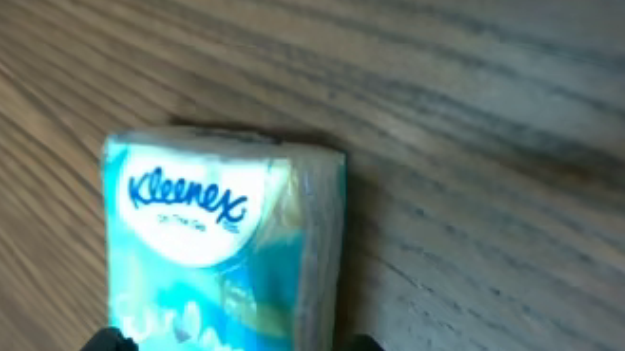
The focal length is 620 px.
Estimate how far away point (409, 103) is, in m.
0.133
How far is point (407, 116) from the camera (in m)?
0.133
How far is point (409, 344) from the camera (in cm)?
14.0
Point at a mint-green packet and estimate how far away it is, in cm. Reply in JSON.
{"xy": [225, 200], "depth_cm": 12.5}
